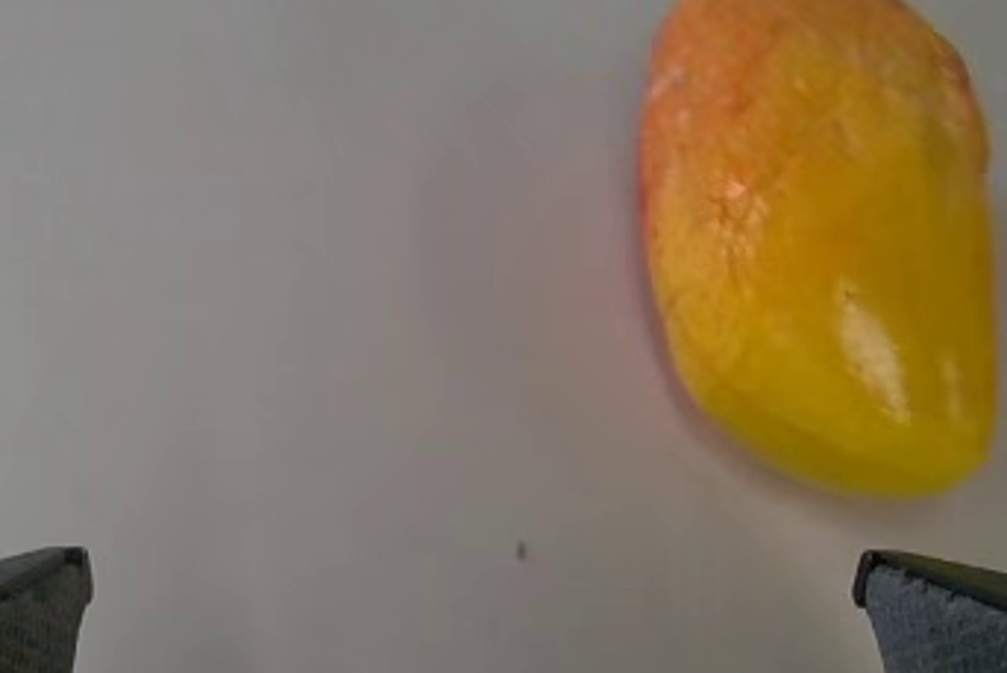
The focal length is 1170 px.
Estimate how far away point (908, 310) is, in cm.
15.4
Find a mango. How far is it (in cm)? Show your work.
Location: (817, 148)
Edges: (646, 236), (989, 224)
Size in the image = √((989 − 646)² + (236 − 224)²) = 343 px
Physical size ≈ 4.8 cm
Depth = focal length × physical size ÷ size in the image = 1170 × 4.8 ÷ 343 = 16.4 cm
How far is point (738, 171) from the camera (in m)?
0.169
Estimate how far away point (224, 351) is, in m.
0.192
